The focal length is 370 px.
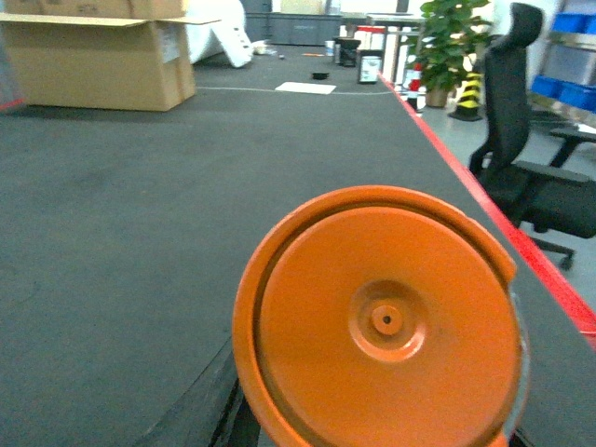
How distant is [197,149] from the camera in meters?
0.88

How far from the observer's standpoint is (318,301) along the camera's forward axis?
0.07m

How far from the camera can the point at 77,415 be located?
0.32 metres

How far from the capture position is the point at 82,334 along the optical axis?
1.295 ft

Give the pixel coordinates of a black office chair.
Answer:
(539, 177)

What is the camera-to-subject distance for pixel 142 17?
1015mm

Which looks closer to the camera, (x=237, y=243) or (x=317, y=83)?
(x=237, y=243)

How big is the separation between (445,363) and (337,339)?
0.02m

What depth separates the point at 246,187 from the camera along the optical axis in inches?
28.24

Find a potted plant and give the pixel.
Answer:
[446,36]

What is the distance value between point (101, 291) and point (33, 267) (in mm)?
116

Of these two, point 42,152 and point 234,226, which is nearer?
point 234,226

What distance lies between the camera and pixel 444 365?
0.07 meters

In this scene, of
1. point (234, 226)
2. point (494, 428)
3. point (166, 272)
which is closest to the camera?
point (494, 428)

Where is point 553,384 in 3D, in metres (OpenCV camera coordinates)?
(0.246, 0.150, 0.366)

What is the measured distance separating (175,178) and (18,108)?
0.76m

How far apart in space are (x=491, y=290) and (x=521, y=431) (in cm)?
2.4

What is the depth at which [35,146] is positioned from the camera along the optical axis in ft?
2.84

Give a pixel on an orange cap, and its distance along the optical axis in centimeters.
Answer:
(381, 322), 6.6 centimeters

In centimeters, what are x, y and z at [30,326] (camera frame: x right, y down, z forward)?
(-29.7, 10.2, 40.3)
